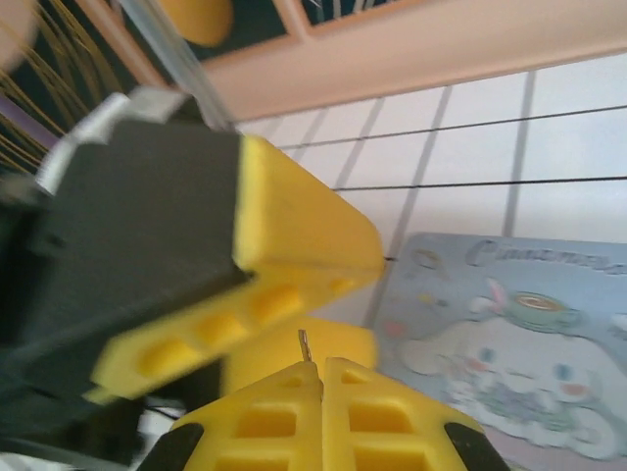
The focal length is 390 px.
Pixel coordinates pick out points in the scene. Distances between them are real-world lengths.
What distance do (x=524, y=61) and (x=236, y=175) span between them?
1.793ft

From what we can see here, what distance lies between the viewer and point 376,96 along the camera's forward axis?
59.5 cm

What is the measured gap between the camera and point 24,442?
0.082 meters

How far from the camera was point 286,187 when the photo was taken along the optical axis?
0.078 metres

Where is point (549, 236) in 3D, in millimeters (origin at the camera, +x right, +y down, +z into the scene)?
(196, -2, 319)

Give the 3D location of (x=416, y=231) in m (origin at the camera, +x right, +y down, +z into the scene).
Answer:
(0.103, -0.008, 0.385)

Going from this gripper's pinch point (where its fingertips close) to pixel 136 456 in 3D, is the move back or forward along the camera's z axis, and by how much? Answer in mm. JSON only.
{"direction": "forward", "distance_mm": 21}

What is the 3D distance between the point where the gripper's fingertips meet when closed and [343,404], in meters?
0.025

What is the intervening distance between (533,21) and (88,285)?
1.878ft

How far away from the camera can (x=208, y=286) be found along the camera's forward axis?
2.50 inches

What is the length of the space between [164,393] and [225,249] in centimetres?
10.1

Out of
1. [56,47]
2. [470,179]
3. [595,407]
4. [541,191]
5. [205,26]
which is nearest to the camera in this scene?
[595,407]

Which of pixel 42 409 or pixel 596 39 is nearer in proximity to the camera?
pixel 42 409

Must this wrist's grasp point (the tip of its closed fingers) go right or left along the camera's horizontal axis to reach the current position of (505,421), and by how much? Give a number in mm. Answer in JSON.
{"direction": "right", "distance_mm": 90}

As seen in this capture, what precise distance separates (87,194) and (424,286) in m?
0.215

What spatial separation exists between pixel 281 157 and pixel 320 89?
0.626m

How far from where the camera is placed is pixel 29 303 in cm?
7.5

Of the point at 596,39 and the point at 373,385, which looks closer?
the point at 373,385

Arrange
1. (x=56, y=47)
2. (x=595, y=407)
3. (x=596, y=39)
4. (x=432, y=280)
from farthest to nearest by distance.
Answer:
(x=56, y=47) → (x=596, y=39) → (x=432, y=280) → (x=595, y=407)

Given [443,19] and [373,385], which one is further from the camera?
[443,19]

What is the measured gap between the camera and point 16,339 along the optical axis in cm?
7.2

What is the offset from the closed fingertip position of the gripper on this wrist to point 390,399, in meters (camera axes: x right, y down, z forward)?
(0.012, -0.005, -0.022)

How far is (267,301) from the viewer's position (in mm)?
80

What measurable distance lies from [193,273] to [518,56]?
0.568 meters

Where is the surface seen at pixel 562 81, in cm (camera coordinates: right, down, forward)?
(28.3, -17.9, 43.4)

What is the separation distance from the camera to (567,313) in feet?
0.666

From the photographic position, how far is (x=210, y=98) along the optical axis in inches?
30.14
